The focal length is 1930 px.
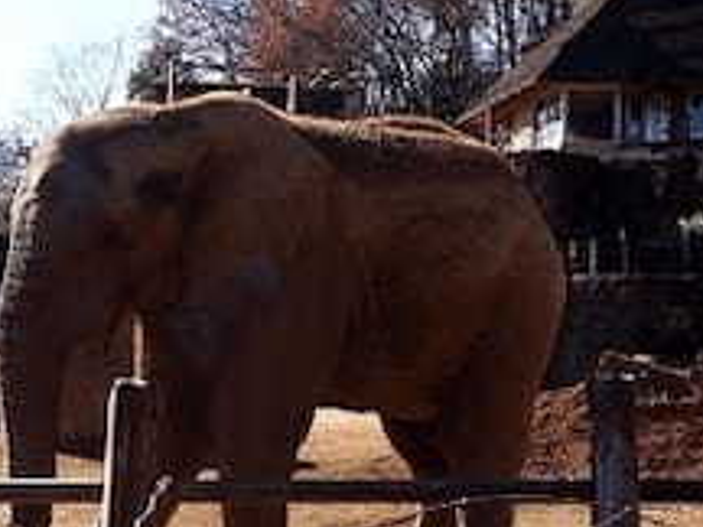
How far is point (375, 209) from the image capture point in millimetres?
8466

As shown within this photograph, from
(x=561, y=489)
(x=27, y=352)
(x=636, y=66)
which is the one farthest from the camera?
(x=636, y=66)

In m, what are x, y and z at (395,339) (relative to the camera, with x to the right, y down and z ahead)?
(0.19, 0.34, 8.63)

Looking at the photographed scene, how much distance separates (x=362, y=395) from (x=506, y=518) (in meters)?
0.84

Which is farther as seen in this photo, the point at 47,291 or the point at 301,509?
the point at 301,509

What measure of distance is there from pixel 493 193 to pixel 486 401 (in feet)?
3.10

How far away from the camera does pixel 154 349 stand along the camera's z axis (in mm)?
7970

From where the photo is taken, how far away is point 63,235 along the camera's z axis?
751cm

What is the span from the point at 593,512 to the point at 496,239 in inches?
111

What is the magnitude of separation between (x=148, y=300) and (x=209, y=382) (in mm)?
508

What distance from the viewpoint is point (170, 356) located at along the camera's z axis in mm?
7841

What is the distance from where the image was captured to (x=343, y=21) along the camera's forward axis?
166 ft

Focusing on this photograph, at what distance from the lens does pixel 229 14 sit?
177 feet

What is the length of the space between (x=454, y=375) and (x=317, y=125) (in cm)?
132

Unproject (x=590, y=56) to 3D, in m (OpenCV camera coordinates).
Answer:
(4.73, -4.12, 38.91)

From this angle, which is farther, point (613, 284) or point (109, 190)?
point (613, 284)

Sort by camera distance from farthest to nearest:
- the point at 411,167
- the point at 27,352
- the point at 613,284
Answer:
the point at 613,284, the point at 411,167, the point at 27,352

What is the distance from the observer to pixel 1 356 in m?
7.41

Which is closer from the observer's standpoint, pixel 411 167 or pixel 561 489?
pixel 561 489

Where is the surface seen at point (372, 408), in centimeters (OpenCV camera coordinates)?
(9, 66, 886)

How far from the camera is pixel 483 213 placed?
28.9 ft

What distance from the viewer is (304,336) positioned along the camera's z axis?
7929mm

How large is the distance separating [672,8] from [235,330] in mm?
33628
